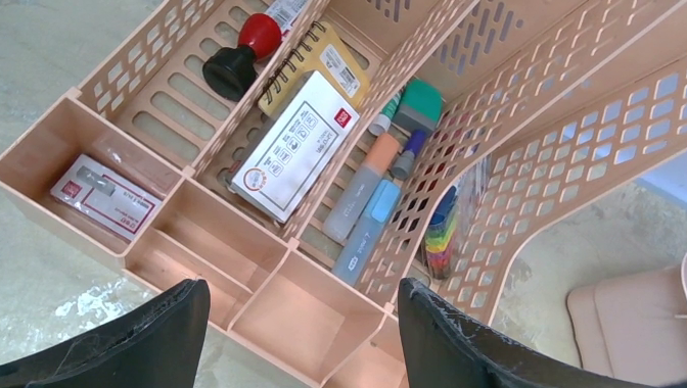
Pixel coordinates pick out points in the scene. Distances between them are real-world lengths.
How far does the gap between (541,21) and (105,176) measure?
355mm

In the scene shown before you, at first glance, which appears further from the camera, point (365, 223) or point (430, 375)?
point (365, 223)

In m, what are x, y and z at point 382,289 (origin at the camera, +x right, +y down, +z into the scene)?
(0.029, 0.071, 0.324)

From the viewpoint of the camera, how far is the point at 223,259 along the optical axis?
335 millimetres

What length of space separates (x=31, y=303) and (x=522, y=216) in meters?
0.380

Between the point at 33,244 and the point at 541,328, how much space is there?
471 mm

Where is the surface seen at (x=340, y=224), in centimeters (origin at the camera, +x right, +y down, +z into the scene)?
(-0.3, 2.7, 38.3)

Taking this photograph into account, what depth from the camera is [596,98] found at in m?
0.386

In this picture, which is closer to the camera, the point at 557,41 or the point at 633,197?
the point at 557,41

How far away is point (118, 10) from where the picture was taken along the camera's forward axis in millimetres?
371

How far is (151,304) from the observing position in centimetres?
10.9

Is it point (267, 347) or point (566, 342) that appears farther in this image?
point (566, 342)

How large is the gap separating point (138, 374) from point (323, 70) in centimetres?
34.0

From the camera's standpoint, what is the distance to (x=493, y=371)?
0.236 ft

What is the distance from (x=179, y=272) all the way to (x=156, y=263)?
0.056 ft

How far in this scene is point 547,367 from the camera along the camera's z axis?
75mm

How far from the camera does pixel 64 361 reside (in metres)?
0.073

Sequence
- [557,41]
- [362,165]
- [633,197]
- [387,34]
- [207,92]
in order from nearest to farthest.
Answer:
[557,41] → [207,92] → [362,165] → [387,34] → [633,197]

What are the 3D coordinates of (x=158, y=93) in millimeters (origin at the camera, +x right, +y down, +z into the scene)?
(-154, -84, 362)

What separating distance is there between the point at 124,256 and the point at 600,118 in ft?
1.218

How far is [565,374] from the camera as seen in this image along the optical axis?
71 millimetres

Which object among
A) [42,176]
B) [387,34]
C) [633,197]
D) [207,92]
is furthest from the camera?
[633,197]

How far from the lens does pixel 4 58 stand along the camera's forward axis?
0.321 meters
